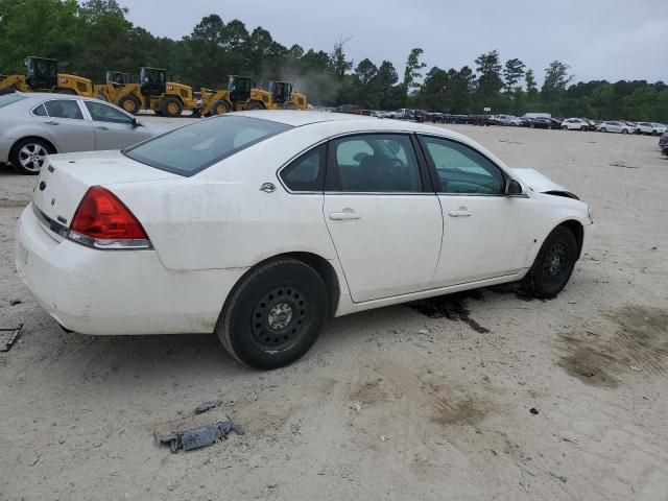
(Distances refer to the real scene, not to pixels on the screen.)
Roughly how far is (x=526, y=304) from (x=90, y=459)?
3.75 meters

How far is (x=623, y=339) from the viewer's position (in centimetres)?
448

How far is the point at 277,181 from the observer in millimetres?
3297

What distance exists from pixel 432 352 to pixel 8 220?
5.16 meters

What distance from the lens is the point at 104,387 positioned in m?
3.24

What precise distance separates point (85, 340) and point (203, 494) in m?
1.69

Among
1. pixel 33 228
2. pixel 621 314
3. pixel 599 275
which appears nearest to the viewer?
pixel 33 228

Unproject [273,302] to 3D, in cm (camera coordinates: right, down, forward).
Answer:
(-35, 30, 336)

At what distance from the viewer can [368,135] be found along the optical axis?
3857mm

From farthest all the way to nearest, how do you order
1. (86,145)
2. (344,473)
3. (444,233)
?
(86,145) → (444,233) → (344,473)

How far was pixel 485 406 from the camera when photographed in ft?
10.9

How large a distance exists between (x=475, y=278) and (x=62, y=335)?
2995mm

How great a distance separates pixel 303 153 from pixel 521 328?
2312 millimetres

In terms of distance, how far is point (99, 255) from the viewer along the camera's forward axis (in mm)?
2799

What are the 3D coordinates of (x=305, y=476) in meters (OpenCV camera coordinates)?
(-0.13, 1.04, 2.64)

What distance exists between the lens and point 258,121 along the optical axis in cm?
386

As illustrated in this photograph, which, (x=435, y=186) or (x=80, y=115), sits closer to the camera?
(x=435, y=186)

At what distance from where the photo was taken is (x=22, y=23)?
60344 mm

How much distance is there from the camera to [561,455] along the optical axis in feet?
9.61

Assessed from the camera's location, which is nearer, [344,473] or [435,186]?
[344,473]

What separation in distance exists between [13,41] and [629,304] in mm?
70127

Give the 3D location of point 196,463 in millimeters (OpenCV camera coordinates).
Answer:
(-643, 999, 2674)
